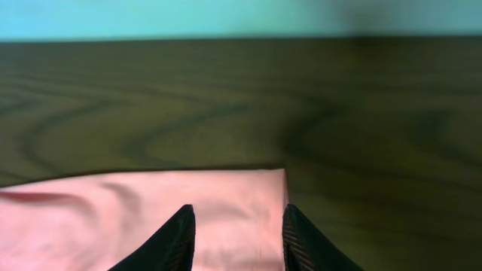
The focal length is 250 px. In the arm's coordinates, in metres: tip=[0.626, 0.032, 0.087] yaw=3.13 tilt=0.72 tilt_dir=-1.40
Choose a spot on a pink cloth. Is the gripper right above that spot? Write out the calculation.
Pink cloth: pixel (79, 220)
Going straight down, the gripper lands at: (256, 214)
Error right in the picture ~ -0.143 m
Error up in the picture ~ -0.008 m
Picture right, in the arm's axes = (cos(yaw), sin(yaw)) = (cos(3.13), sin(3.13)) = (-1.000, 0.012)
Picture up, in the arm's axes = (-sin(yaw), cos(yaw)) = (-0.012, -1.000)
Move = error right * picture right + error up * picture up = -0.143 * (-1.000, 0.012) + (-0.008) * (-0.012, -1.000) = (0.143, 0.006) m
Goal = tip + move = (0.626, 0.032) + (0.143, 0.006) = (0.769, 0.038) m
Distance to move = sqrt(0.143**2 + 0.006**2) = 0.143 m
Lined up (within 0.02 m)? 0.143 >= 0.02, so no
